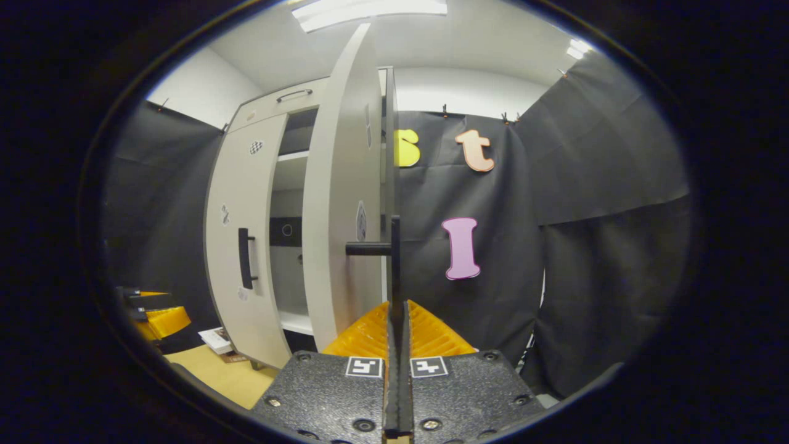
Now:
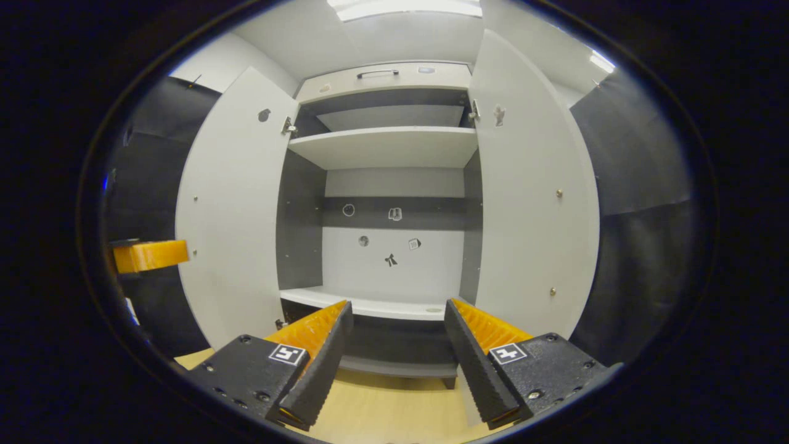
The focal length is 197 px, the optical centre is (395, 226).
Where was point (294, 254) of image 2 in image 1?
hidden
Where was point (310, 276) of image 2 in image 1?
hidden
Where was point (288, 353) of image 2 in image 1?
on the gripper
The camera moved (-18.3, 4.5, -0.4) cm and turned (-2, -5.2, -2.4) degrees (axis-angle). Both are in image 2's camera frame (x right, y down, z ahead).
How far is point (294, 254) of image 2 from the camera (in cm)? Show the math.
Match in image 1: hidden, so can't triangulate
Depth by eye ≈ 53.9 cm
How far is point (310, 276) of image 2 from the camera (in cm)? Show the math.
Match in image 1: hidden, so can't triangulate
Depth by eye ≈ 63.4 cm
